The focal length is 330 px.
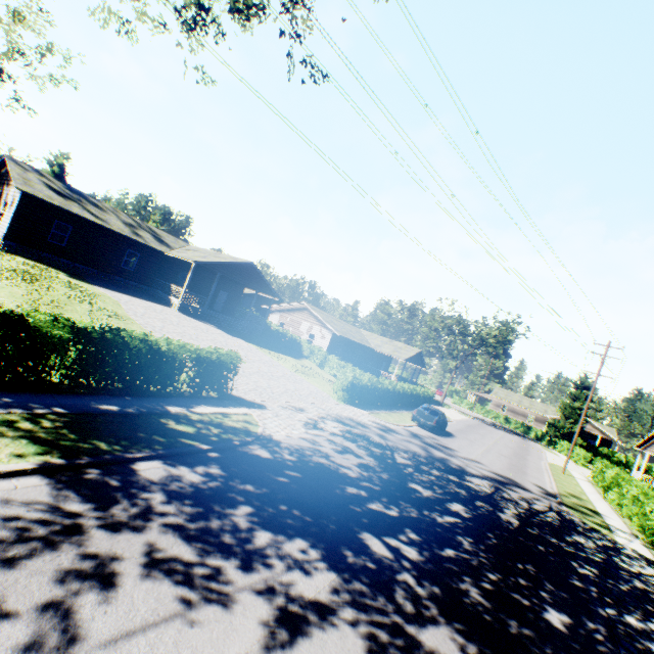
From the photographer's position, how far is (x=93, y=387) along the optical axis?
31.8 ft

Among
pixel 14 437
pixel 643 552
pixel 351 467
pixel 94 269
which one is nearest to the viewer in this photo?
pixel 14 437

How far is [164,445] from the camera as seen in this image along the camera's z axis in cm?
778

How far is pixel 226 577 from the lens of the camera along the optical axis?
489 centimetres

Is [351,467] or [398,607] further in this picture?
[351,467]

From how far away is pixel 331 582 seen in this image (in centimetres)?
558

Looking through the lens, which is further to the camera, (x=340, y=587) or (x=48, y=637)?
(x=340, y=587)

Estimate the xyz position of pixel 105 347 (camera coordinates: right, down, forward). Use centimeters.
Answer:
(-622, 59, 919)

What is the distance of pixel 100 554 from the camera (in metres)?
4.50

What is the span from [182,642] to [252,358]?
64.1 feet

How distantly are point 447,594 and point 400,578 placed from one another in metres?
1.00

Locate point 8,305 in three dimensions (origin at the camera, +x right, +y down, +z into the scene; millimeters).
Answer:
(-12556, -867, 12898)

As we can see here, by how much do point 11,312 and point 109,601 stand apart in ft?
23.6

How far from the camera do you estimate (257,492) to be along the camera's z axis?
7.49m

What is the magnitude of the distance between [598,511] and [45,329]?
2655cm

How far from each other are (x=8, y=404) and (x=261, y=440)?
6.16 m

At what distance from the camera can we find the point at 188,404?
1099 cm

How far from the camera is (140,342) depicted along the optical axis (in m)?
10.1

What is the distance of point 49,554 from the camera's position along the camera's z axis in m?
4.23

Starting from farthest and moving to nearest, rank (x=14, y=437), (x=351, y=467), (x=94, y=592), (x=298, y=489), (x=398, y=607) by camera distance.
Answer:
(x=351, y=467)
(x=298, y=489)
(x=14, y=437)
(x=398, y=607)
(x=94, y=592)

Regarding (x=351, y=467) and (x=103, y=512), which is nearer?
(x=103, y=512)

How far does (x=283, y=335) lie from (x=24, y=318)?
3044cm

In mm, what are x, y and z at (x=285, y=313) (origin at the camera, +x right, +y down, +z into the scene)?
(-5304, -1768, 41906)
